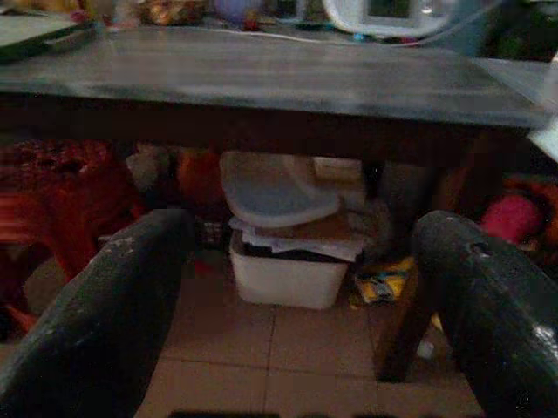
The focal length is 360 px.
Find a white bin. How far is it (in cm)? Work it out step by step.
Position in the image: (288, 271)
Edge pixels: (231, 262), (336, 293)
Apparent size = √((336 - 231)² + (293 - 262)²) = 109 px
Physical size ≈ 29.0 cm
Distance from the camera = focal length × physical size / apparent size = 360 × 29.0 / 109 = 95.8 cm
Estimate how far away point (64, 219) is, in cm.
67.6
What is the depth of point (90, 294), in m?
0.062
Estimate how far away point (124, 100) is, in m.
0.436
